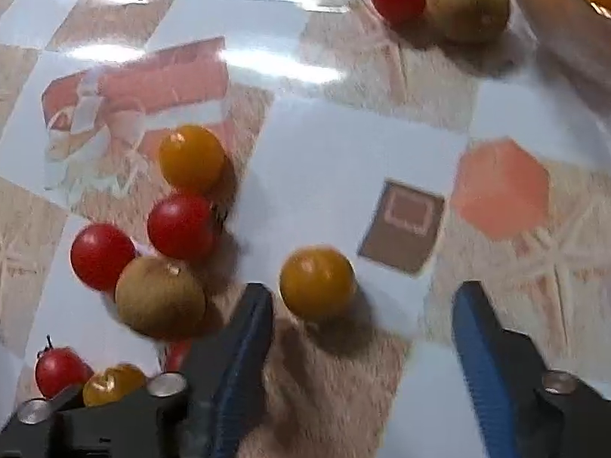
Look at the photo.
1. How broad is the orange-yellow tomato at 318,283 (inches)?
About 0.8 in, judging by the image.
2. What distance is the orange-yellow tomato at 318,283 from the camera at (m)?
I'd estimate 0.113 m.
